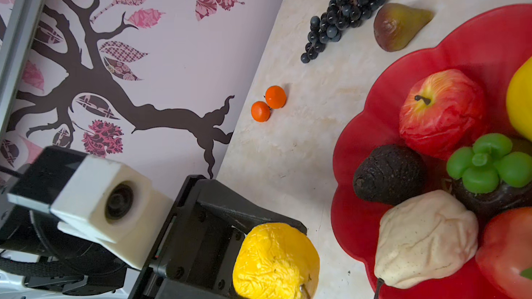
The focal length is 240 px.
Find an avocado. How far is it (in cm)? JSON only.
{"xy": [389, 178], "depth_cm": 22.2}
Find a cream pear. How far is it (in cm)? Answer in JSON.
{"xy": [425, 238], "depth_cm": 18.6}
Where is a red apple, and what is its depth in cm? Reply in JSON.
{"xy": [441, 112], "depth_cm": 19.9}
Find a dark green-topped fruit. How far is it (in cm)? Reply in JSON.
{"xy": [493, 175], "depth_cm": 17.0}
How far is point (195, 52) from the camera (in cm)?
63.1
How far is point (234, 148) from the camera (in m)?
0.644
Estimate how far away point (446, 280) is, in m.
0.200
